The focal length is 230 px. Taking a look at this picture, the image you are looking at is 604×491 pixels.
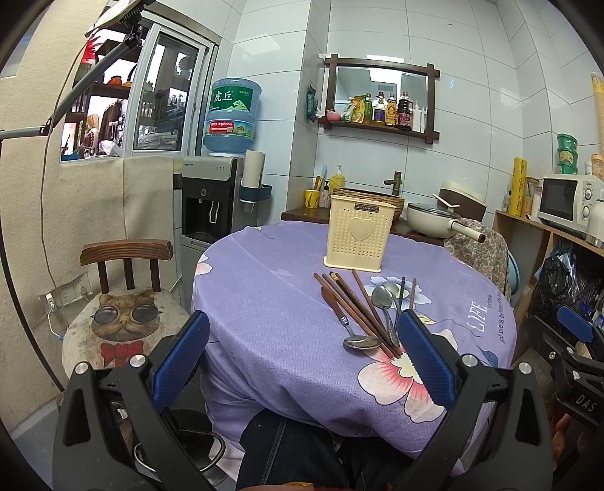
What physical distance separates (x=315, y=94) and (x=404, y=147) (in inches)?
25.44

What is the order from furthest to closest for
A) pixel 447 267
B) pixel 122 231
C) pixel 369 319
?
pixel 122 231, pixel 447 267, pixel 369 319

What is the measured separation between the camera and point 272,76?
103.0 centimetres

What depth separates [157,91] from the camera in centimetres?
84.0

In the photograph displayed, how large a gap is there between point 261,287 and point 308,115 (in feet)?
3.587

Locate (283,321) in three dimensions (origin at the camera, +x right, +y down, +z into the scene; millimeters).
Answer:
(-25, 107, 311)

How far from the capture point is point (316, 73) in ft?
3.849

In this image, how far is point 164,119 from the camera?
3.118 feet

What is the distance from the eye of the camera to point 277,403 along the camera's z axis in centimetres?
23.3

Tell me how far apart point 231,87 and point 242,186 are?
49.3cm

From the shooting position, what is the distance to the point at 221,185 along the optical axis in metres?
0.964

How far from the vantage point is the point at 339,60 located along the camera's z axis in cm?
120.0

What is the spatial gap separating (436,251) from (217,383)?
72.7 cm

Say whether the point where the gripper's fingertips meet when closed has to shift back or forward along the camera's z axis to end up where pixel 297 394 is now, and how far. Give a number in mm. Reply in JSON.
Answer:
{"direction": "forward", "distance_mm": 84}

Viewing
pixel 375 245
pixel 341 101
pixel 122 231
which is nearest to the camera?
pixel 375 245

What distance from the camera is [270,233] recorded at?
70.9 cm

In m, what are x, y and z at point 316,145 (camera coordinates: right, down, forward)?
(0.097, -0.652, 1.447)

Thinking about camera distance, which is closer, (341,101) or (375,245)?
(375,245)

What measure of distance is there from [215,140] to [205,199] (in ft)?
0.950

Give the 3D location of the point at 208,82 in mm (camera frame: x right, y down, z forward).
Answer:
(-533, -922, 1006)

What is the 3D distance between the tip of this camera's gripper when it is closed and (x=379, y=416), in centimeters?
17.6

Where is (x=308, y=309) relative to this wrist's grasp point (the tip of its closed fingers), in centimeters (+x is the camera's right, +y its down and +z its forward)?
(1.1, 6.4, 21.6)

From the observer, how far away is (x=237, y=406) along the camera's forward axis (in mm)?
293

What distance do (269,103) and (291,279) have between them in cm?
105.5

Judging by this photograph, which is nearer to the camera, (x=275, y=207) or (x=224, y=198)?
(x=224, y=198)

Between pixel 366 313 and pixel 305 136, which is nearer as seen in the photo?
pixel 366 313

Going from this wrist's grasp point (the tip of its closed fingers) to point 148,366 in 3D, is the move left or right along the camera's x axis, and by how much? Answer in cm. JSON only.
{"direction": "left", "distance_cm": 5.6}
